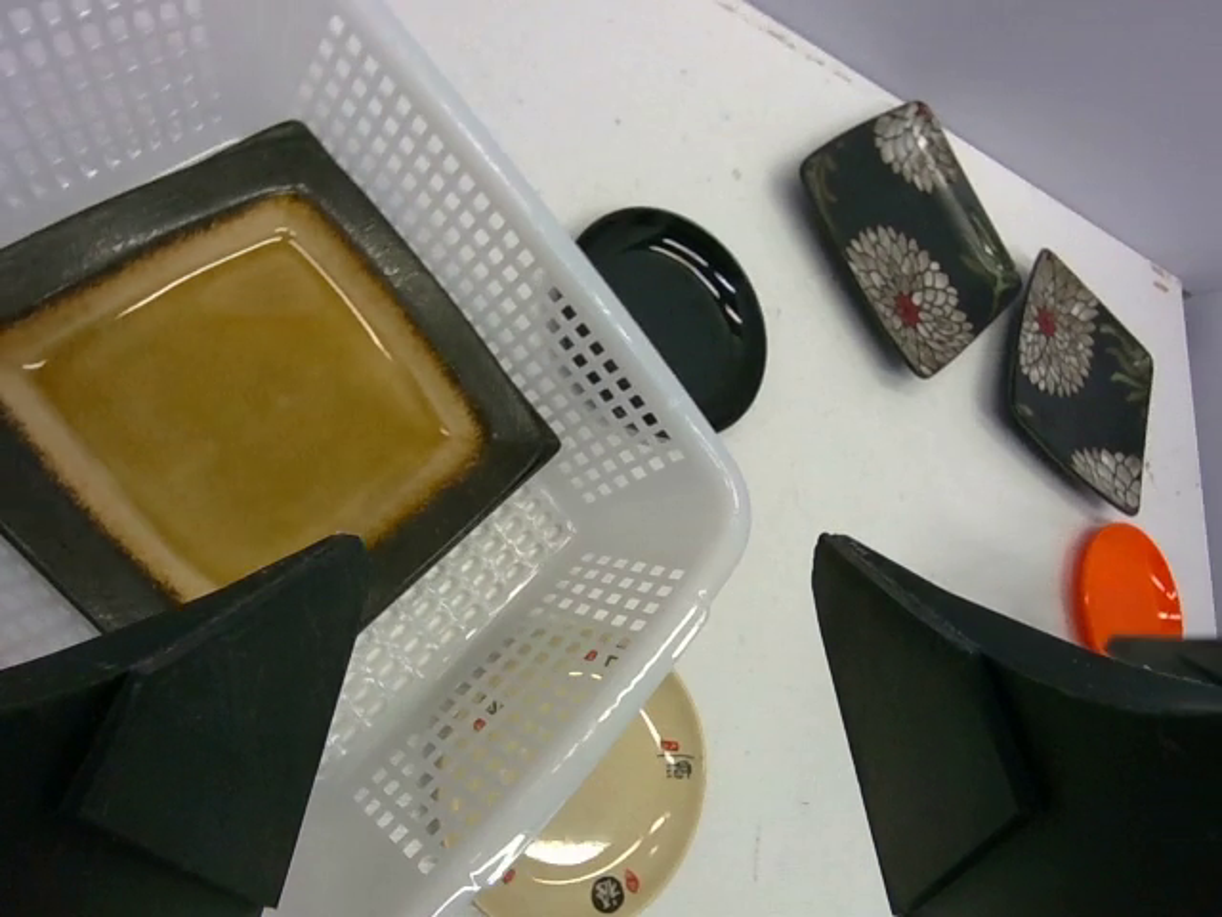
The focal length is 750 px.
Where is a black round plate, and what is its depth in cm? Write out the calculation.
Location: (676, 277)
Opposite edges: (626, 210), (758, 389)
Size in pixels = √((758 − 626)² + (389 − 210)²) = 222 px
Real size ≈ 13.8 cm
Depth = focal length × real size ÷ size in pixels = 750 × 13.8 ÷ 222 = 46.6 cm
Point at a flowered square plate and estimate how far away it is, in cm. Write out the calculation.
Location: (909, 230)
Opposite edges: (853, 131), (967, 343)
Size in pixels = √((967 − 853)² + (343 − 131)²) = 241 px
Real size ≈ 19.0 cm
Depth = focal length × real size ÷ size in pixels = 750 × 19.0 ÷ 241 = 59.1 cm
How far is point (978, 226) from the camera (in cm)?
63.1
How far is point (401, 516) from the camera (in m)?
0.336
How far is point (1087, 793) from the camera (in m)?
0.064
